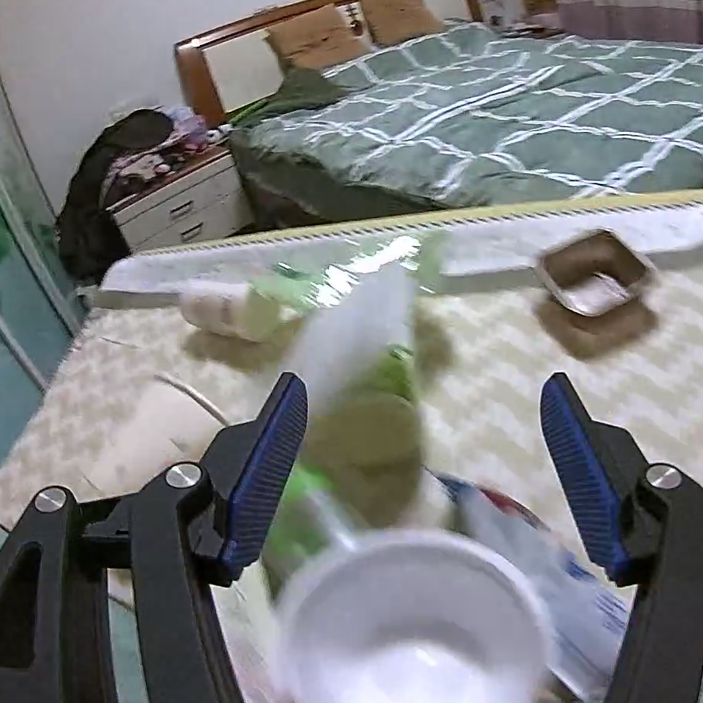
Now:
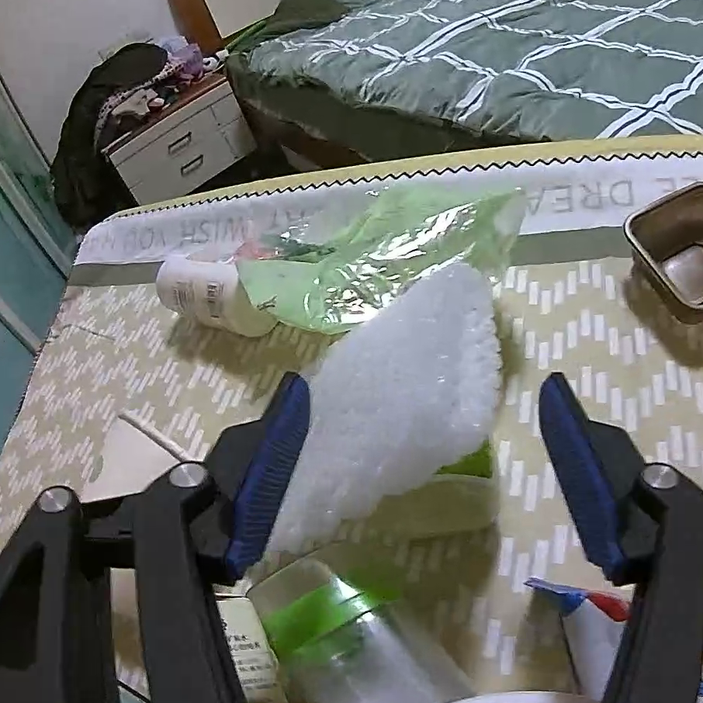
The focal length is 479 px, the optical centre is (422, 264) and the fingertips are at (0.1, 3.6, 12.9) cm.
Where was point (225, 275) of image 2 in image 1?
[239, 291]
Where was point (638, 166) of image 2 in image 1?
[557, 221]
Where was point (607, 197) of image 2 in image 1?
[531, 245]
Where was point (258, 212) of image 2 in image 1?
[263, 255]
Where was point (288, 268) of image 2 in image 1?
[290, 287]
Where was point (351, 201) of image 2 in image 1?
[335, 248]
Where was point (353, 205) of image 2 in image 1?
[336, 251]
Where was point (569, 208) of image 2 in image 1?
[500, 253]
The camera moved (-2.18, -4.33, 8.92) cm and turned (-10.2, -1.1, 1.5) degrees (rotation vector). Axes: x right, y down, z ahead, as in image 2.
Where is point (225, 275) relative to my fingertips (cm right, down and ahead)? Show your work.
In image 1: (239, 291)
Lens distortion: small
With the camera's turn undone = (239, 291) rotated by (10.2, 1.1, -1.5) degrees = (248, 210)
Shift in y = 210 - 275 = -65 px
Pixels from centre = 210 - 264 = -54 px
Depth = (focal length × move down - pixels from centre × move ahead) / shift = (479 × (-4.33) - (-54) × 8.92) / (-65) = (-2074.07 - (-481.68)) / (-65) = -1592.39 / (-65) = 24.5 cm
Right of the camera ≈ -10.7 cm
Down from the camera ≈ 0.6 cm
Offset = (right, down, depth) - fingertips = (-10.7, 0.6, 24.5) - (0.1, 3.6, 12.9) = (-10.8, -3.0, 11.6) cm
Would closing now pinch that exact spot? no
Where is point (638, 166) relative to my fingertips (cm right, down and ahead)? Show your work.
In image 1: (557, 221)
Lens distortion: too large to triangulate
Estimated depth ≈ 28.1 cm
Right of the camera ≈ 14.0 cm
Down from the camera ≈ -6.3 cm
Offset = (right, down, depth) - fingertips = (14.0, -6.3, 28.1) - (0.1, 3.6, 12.9) = (13.9, -9.9, 15.2) cm
Would closing now pinch that exact spot? no
